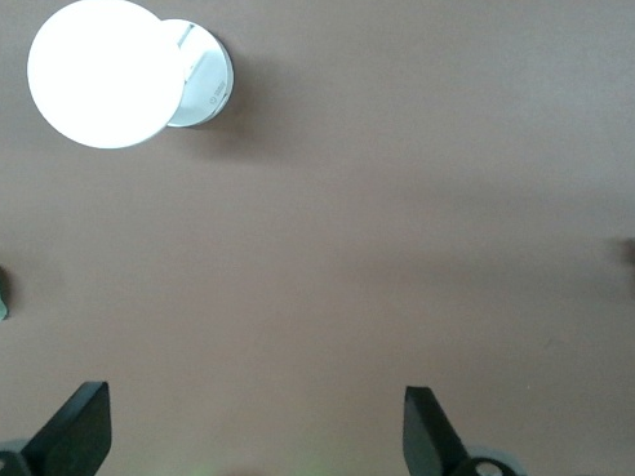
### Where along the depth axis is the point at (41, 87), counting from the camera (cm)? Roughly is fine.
That's 36 cm.

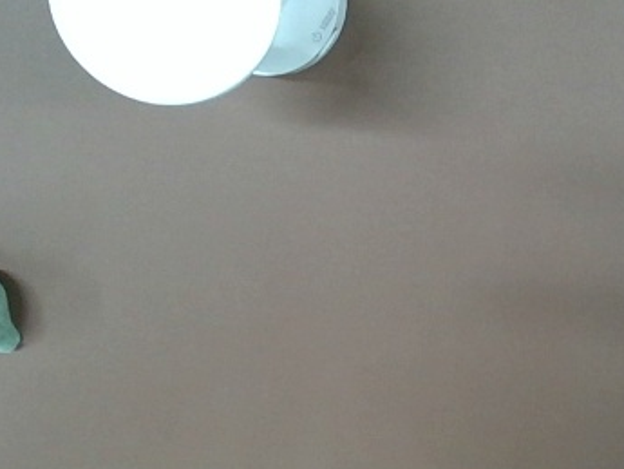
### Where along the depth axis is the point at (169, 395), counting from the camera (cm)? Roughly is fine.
That's 69 cm.

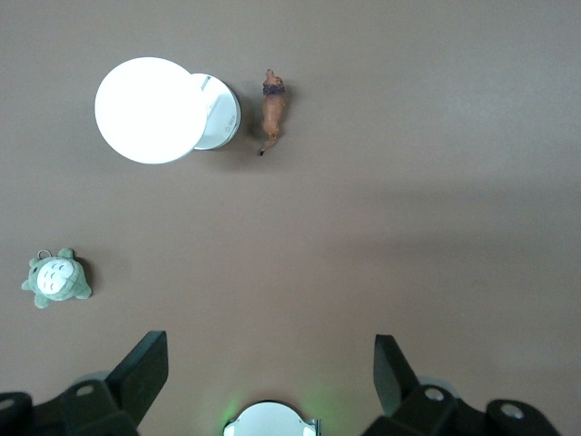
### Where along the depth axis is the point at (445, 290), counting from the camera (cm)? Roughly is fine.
That's 66 cm.

